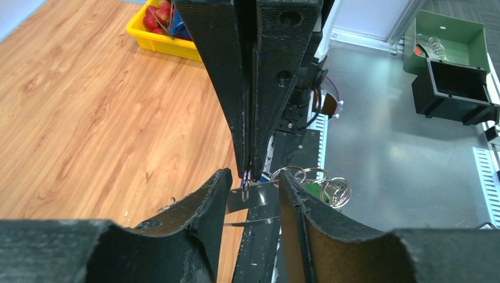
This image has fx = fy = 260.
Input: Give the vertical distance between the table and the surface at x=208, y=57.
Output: about 0.391 meters
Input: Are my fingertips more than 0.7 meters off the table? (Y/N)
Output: N
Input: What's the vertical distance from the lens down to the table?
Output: about 0.469 meters
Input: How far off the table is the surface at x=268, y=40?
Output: about 0.404 meters
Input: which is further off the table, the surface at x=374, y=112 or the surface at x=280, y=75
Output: the surface at x=280, y=75
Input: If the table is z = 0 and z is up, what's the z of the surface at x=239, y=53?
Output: about 0.395 meters
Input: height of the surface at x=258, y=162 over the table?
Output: about 0.328 meters
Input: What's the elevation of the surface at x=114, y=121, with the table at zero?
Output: about 0.000 meters
